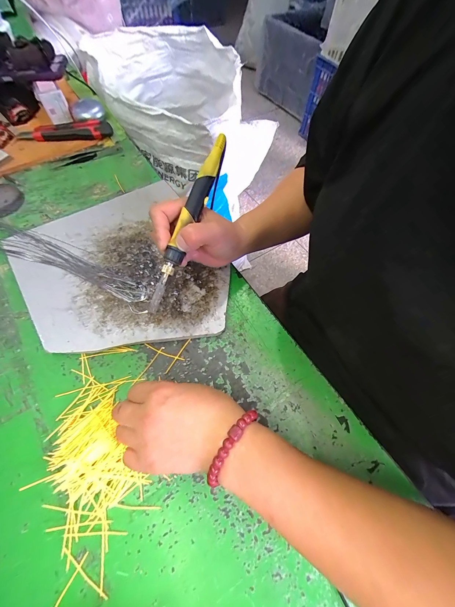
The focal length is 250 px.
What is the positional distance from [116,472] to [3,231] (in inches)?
14.93

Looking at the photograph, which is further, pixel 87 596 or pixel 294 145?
pixel 294 145

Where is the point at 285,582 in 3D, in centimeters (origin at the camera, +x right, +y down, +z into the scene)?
(4.9, 23.5, 21.1)

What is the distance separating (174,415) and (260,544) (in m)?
0.140

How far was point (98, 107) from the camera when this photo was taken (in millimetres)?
495

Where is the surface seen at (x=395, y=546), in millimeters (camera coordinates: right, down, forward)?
(102, 147, 152)

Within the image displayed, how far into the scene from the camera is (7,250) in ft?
1.135

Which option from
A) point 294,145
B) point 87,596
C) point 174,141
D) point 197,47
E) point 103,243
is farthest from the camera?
point 294,145

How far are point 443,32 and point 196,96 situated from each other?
2.503 ft

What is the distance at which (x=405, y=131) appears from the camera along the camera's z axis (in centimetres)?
16.8

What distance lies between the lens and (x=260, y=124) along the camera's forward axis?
1.163m

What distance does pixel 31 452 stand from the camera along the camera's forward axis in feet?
0.806

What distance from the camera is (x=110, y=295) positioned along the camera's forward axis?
32.1cm

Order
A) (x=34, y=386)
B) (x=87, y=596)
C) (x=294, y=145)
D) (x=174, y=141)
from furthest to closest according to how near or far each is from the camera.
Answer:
(x=294, y=145) → (x=174, y=141) → (x=34, y=386) → (x=87, y=596)

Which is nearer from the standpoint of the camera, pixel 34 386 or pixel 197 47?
pixel 34 386

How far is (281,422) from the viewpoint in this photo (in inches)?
10.60

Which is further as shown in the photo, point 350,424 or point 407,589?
point 350,424

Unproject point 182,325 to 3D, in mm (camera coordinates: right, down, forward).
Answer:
(-55, 27, 307)

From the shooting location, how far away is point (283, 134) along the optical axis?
71.81 inches

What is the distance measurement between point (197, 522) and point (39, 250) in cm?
37.8

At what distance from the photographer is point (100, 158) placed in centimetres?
46.6

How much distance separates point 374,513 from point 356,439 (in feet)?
0.358

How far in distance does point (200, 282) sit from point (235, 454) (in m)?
0.207
